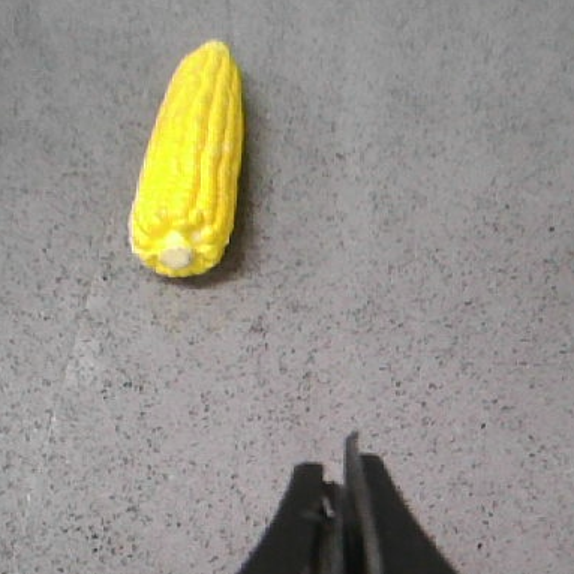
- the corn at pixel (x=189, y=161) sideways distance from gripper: Left by 7.0 centimeters
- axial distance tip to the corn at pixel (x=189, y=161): 25.7 centimeters
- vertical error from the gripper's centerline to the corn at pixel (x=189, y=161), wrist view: Up by 1.6 centimeters
